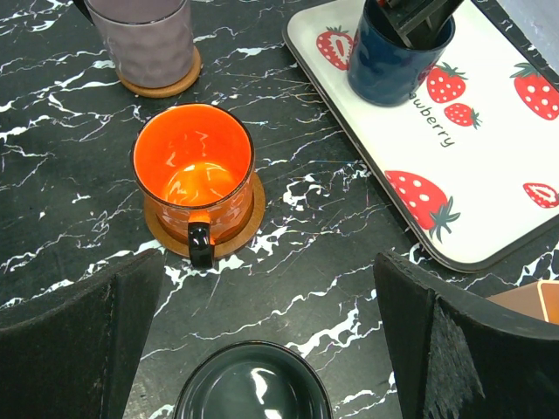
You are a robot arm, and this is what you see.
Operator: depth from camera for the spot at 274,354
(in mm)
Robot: 292 mm
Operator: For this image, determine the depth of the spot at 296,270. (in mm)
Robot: 340 mm
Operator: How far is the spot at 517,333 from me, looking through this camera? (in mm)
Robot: 65 mm
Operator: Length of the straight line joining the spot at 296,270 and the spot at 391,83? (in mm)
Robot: 211 mm
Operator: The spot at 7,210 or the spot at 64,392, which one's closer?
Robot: the spot at 64,392
